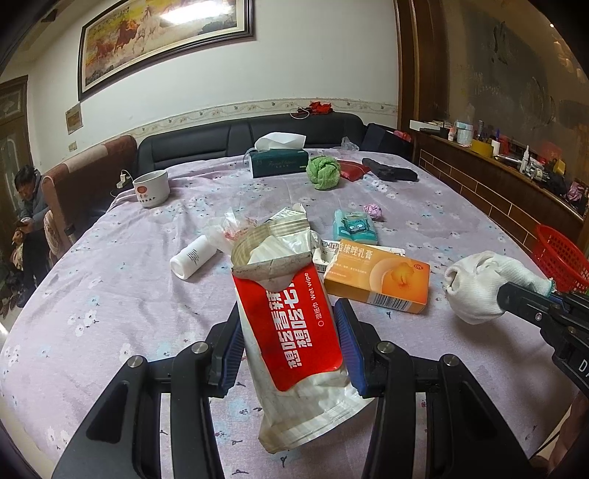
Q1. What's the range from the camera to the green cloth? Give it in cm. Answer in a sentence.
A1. The camera depth at the green cloth is 44.1 cm.

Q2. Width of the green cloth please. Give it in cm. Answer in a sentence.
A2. The breadth of the green cloth is about 7.1 cm.

